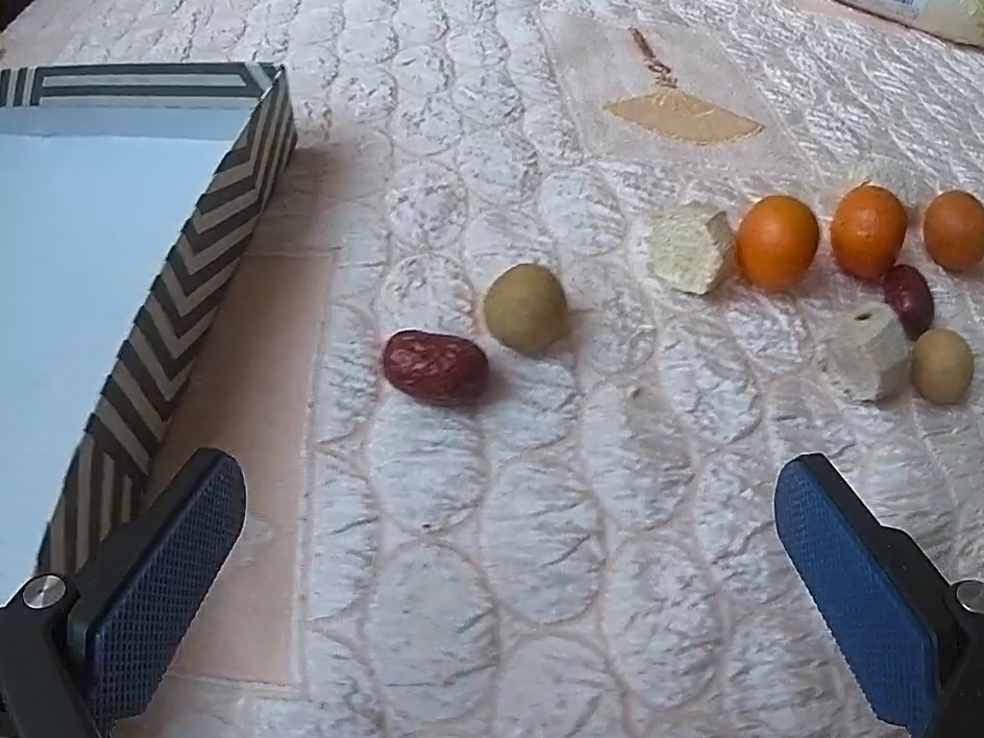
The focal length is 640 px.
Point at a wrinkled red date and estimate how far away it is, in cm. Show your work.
Position in the image: (439, 369)
Endpoints: (382, 361), (487, 376)
Size in pixels = sqrt((487 - 382)^2 + (376 - 361)^2) = 106 px
Real size: about 2.8 cm
Distance from the camera = focal length * real size / size in pixels = 640 * 2.8 / 106 = 16.9 cm
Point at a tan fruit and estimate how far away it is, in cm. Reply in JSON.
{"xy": [942, 364], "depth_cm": 17.2}
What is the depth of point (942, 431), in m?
0.174
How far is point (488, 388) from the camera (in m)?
0.176
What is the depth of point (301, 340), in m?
0.181
